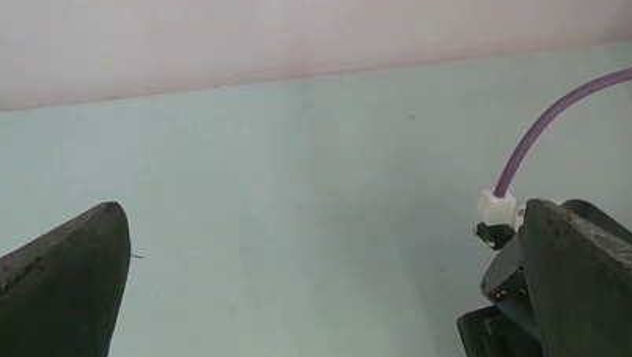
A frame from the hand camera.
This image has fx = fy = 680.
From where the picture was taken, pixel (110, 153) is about 69.9 cm away.
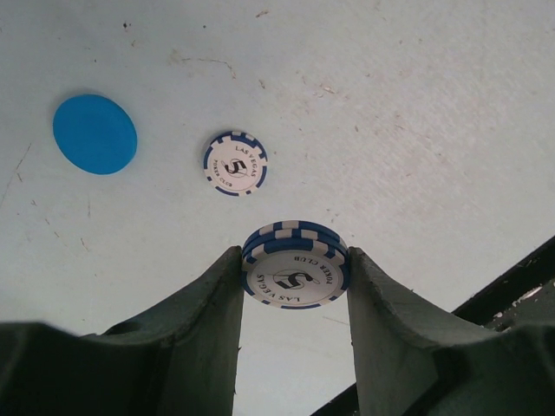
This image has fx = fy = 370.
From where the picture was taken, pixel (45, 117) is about 23.9 cm away.
